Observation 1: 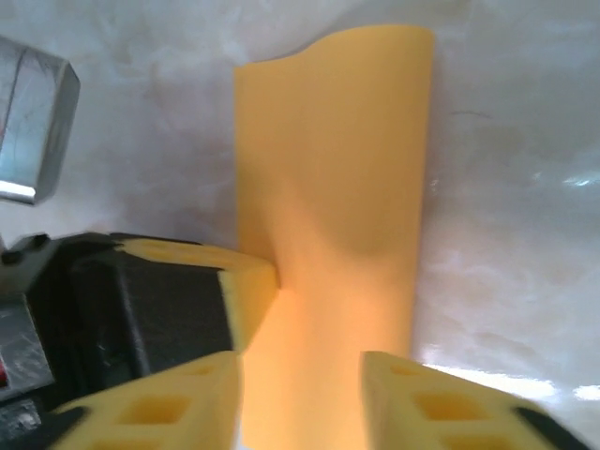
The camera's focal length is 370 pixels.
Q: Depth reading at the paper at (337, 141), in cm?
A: 13.5 cm.
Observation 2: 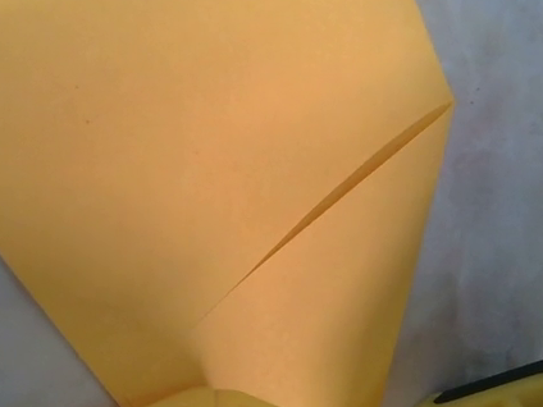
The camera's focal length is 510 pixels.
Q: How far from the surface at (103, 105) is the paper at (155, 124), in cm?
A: 1.0 cm.
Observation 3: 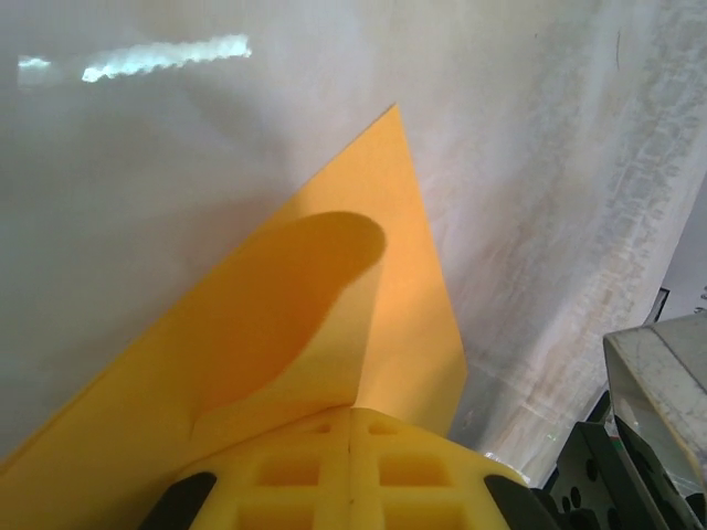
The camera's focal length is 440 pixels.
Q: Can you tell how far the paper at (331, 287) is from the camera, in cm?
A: 7.7 cm.
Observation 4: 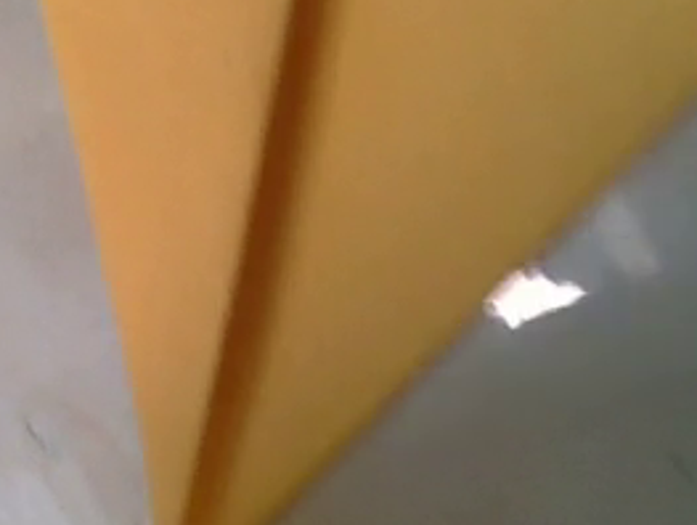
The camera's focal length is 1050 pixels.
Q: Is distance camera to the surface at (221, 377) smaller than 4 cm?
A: No.
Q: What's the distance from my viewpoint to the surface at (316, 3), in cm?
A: 6.2 cm.
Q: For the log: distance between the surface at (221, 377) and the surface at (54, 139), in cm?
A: 2.3 cm.
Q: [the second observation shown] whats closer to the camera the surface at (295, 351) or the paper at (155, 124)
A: The paper at (155, 124).
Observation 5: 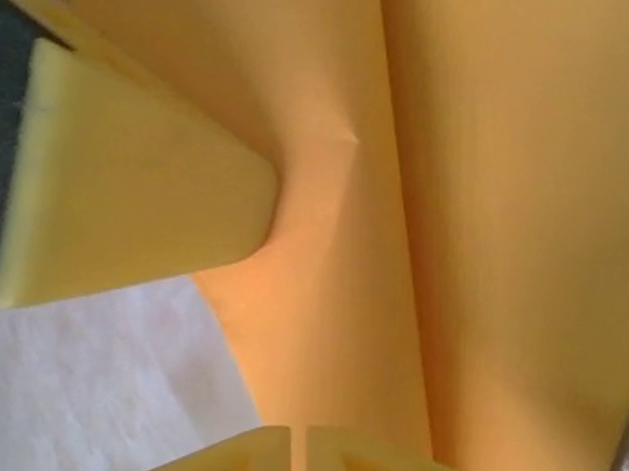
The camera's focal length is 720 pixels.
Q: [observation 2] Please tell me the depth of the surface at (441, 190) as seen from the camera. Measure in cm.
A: 13.4 cm.
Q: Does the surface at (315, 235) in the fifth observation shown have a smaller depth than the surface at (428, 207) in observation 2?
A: Yes.
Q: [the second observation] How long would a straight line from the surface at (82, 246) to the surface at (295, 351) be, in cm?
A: 5.2 cm.
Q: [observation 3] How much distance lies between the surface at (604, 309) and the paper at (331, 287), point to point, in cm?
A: 27.7 cm.
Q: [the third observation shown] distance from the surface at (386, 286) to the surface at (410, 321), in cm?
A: 1.7 cm.
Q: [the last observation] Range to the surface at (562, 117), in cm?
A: 9.8 cm.
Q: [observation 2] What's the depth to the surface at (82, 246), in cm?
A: 7.8 cm.
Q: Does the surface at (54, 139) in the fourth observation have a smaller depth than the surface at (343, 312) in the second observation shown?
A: Yes.
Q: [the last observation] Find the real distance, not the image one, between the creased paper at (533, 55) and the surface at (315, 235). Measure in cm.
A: 4.0 cm.
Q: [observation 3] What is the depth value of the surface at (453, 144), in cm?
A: 8.9 cm.
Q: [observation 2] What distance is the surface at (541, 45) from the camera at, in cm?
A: 16.0 cm.
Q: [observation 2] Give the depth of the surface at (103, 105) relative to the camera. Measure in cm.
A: 7.9 cm.
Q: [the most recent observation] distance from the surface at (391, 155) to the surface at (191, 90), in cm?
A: 3.3 cm.
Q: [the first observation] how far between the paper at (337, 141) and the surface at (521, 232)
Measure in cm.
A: 7.0 cm.
